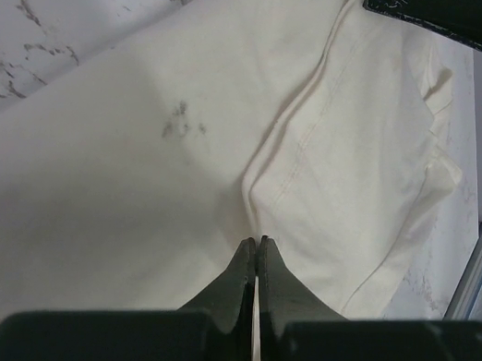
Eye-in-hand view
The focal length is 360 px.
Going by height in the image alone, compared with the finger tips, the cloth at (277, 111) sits higher.
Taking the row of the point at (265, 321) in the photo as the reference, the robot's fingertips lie above it.
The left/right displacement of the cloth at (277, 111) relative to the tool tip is 10 mm to the right.
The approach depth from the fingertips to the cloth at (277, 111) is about 66 mm.
